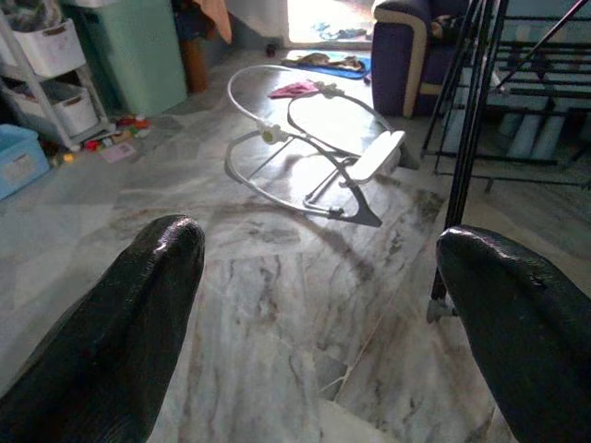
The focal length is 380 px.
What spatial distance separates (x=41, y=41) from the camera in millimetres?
1314

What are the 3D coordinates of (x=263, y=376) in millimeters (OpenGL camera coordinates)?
(-81, -363, -874)

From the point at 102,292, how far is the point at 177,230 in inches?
0.97

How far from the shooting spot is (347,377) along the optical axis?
34.24 inches

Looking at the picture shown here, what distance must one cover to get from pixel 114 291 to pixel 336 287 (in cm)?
102.0

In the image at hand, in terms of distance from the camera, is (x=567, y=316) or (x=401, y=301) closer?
(x=567, y=316)

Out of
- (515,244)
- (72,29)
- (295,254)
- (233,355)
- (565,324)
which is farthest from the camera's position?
(72,29)

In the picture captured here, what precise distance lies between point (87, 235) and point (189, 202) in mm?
347

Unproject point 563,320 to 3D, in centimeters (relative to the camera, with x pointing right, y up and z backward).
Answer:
(4.4, -1.7, -6.2)

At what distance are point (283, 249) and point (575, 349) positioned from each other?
1.116 m

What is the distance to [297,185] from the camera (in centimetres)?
141.9

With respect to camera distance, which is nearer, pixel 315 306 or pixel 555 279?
pixel 555 279

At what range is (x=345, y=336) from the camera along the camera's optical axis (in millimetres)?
947

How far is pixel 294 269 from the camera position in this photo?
43.65 inches

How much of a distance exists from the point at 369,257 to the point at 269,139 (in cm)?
48.0

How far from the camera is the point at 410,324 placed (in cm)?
96.9

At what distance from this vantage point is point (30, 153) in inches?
56.15

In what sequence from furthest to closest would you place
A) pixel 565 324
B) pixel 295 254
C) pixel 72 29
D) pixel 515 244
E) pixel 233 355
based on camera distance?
pixel 72 29 → pixel 295 254 → pixel 233 355 → pixel 515 244 → pixel 565 324

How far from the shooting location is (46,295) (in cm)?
105.6

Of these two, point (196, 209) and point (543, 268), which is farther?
point (196, 209)

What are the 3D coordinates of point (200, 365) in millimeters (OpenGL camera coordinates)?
(-233, -348, -895)

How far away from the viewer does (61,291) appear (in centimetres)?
106.6
